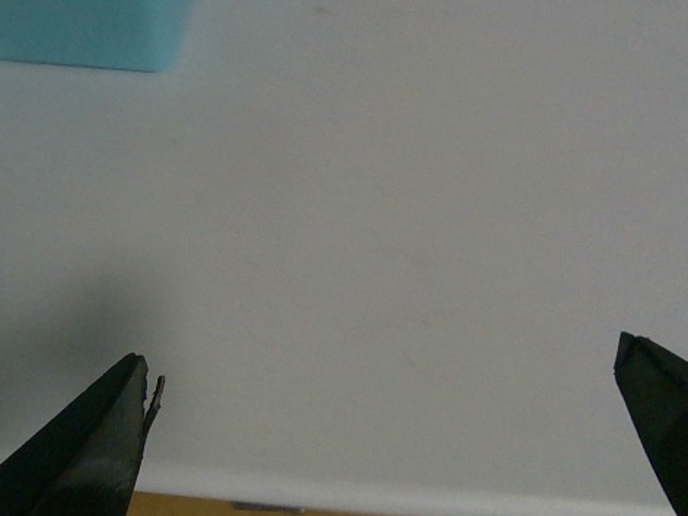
The point at (242, 309) appears at a camera distance of 29.7 centimeters.
The picture puts the point at (540, 270) at a depth of 33.2 centimeters.
The estimated distance from the point at (143, 424) to the point at (242, 309) is 19.9 centimeters.
The distance from the point at (365, 440) to the point at (540, 270) is 14.0 centimeters.
From the viewpoint of this photo, the point at (143, 424) is 9.9 centimeters away.
The point at (414, 500) is at a depth of 26.1 centimeters.
The camera depth at the point at (177, 487) is 25.5 centimeters.
The point at (365, 440) lies at roughly 27.0 centimeters from the camera.
